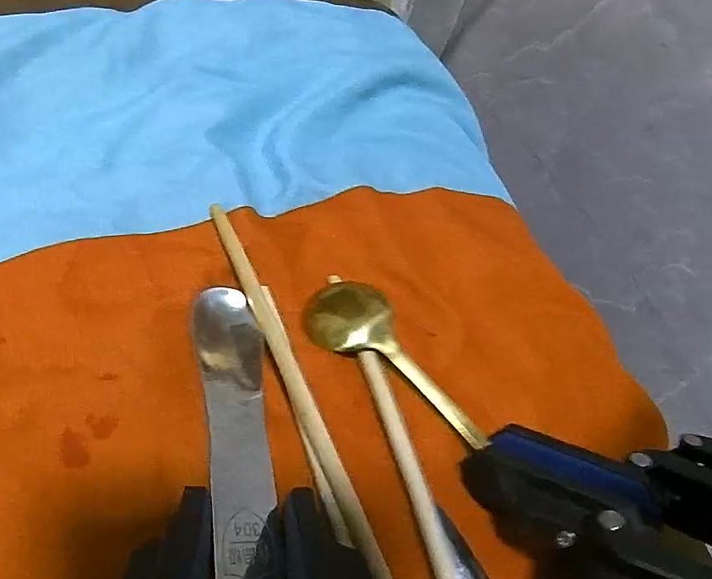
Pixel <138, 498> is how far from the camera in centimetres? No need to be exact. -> 11 centimetres.
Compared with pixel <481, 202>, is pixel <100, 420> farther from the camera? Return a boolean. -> False
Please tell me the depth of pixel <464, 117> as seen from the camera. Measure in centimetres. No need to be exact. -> 28 centimetres.
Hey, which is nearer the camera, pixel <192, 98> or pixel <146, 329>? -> Pixel <146, 329>.
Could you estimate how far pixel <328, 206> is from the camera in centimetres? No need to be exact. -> 20 centimetres.
